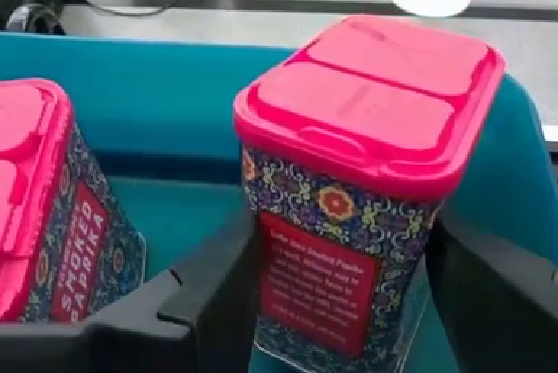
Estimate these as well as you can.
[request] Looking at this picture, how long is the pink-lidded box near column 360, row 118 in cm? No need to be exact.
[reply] 10
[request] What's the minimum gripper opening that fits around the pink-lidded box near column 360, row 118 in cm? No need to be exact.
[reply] 4
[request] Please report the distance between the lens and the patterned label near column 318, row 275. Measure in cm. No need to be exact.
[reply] 11
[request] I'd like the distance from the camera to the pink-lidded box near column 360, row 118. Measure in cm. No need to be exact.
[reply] 9
